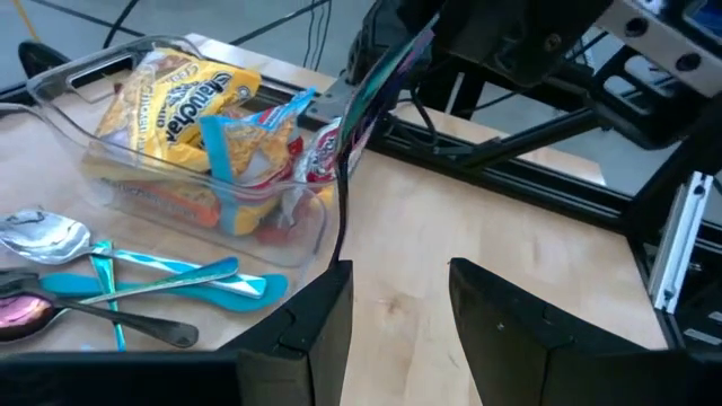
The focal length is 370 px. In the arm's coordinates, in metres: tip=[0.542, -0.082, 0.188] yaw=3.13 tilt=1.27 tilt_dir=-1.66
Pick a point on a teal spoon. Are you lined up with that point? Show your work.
Teal spoon: at (71, 285)
Where the gripper would land if lowered straight down: below the image
Offset right in the image ≈ -0.192 m
Offset up in the image ≈ 0.101 m
Image right, in the arm's axes = (cos(yaw), sin(yaw)) = (cos(3.13), sin(3.13)) = (-1.000, 0.012)
Image up, in the arm's axes = (-sin(yaw), cos(yaw)) = (-0.012, -1.000)
Move = offset right × image right + offset up × image up = -0.192 × (-1.000, 0.012) + 0.101 × (-0.012, -1.000) = (0.191, -0.103) m
New position = tip + move = (0.542, -0.082) + (0.191, -0.103) = (0.733, -0.185) m
Distance to move = √(0.191² + (-0.103)²) = 0.217 m
Lined up (within 0.02 m)? 0.217 ≥ 0.02, so no
